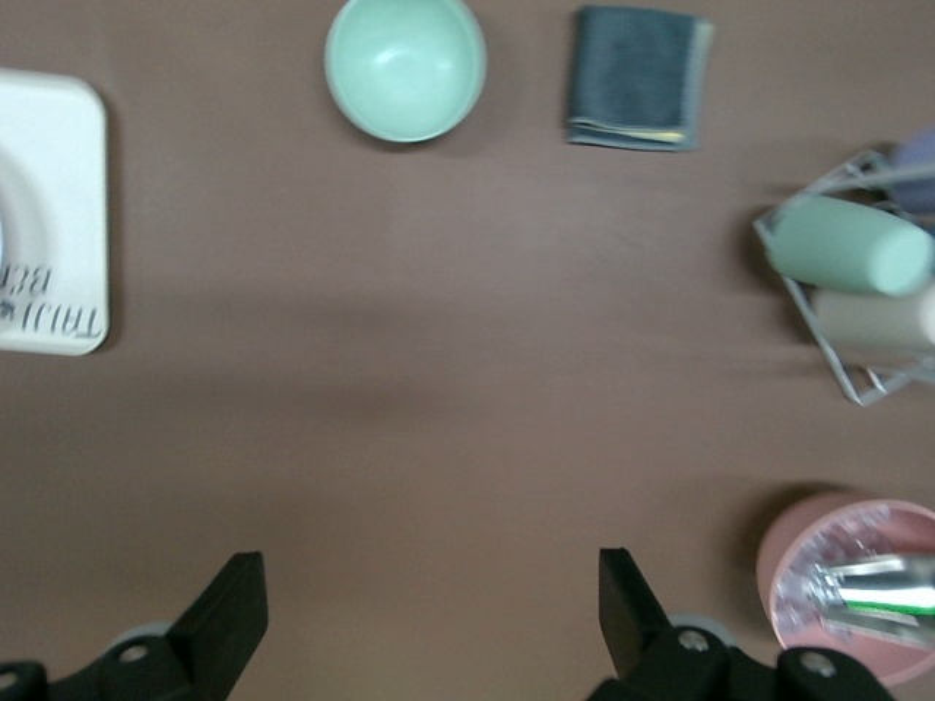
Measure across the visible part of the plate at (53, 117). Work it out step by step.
Real size ≈ 27.3 cm
Edge pixels: (54, 75), (54, 354)
Size in the image = 354 - 75 = 279 px
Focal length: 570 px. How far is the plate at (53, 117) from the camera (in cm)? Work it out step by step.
Depth = focal length · real size / size in the image = 570 · 27.3 / 279 = 55.8 cm
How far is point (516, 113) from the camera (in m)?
0.552
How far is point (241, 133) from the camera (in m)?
0.552
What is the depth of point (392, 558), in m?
0.625
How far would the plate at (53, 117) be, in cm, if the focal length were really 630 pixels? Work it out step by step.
Depth = focal length · real size / size in the image = 630 · 27.3 / 279 = 61.6 cm
